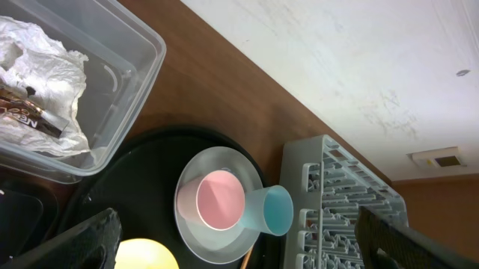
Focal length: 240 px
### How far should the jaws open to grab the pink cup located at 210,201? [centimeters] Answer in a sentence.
The pink cup located at 210,201 is approximately 9.6 cm in width.

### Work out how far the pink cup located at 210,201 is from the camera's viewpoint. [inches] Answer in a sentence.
From where the picture was taken, the pink cup located at 210,201 is about 13.1 in away.

